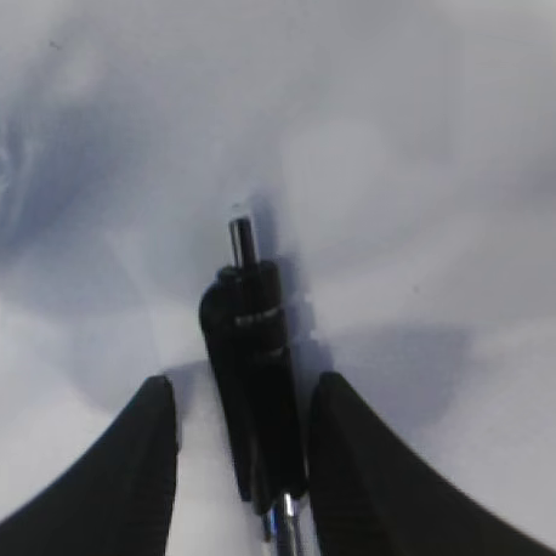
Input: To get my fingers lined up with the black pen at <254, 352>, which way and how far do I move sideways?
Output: 0.3 centimetres to the right
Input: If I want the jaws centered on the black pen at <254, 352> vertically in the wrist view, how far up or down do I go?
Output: 1.3 centimetres up
